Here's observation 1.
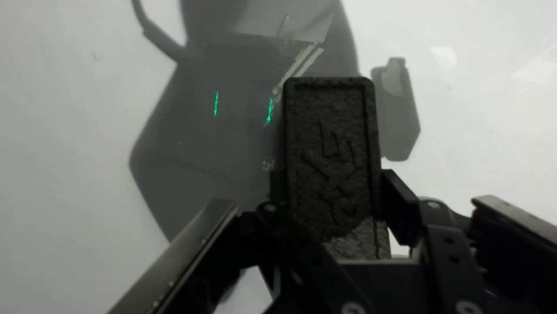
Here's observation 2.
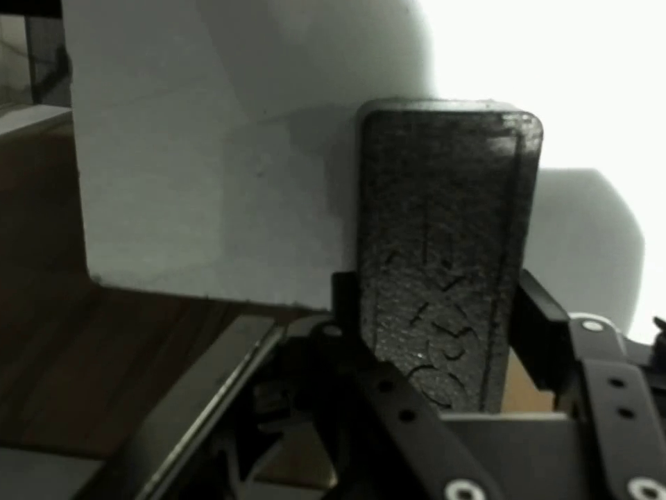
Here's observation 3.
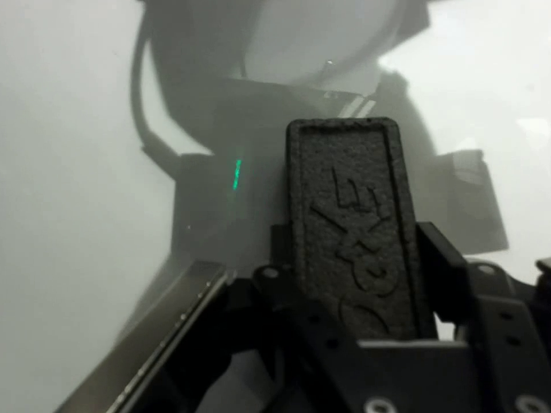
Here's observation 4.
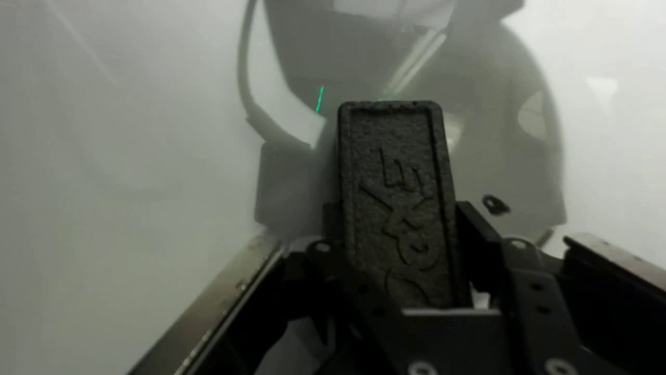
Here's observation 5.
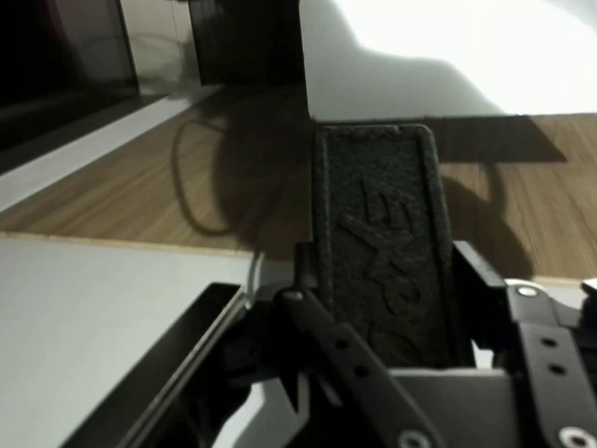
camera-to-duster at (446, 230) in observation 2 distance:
14.7 cm
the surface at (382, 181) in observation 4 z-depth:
16.2 cm
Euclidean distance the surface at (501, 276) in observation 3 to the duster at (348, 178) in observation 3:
5.8 cm
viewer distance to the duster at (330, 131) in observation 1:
17.2 cm
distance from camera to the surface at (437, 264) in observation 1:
8.6 cm
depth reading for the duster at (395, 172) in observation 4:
16.4 cm
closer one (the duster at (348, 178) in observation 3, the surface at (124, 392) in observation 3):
The surface at (124, 392) in observation 3
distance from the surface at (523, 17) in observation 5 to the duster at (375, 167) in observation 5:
18.4 cm
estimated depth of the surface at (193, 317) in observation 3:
10.2 cm
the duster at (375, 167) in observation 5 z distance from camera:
17.4 cm
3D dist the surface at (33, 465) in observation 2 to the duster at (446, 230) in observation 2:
28.8 cm
